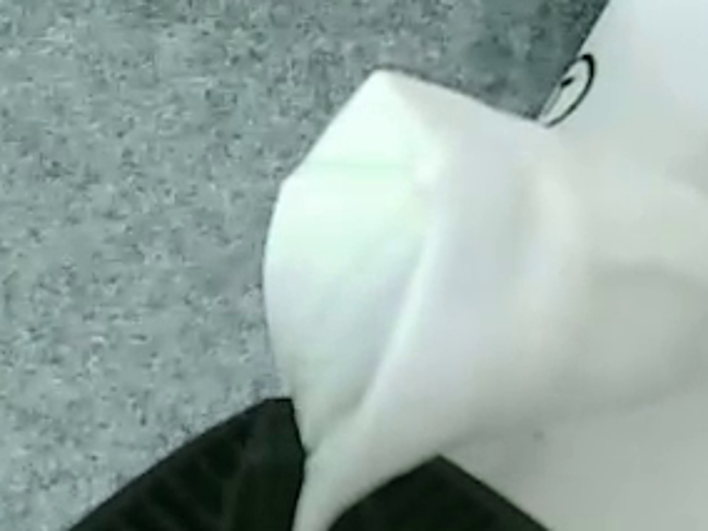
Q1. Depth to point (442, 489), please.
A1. 11.8 cm.

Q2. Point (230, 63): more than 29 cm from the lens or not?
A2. Nope.

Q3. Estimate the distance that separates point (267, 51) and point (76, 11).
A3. 3.3 cm.

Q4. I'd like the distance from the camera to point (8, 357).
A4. 21.0 cm.

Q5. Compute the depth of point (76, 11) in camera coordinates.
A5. 19.0 cm.

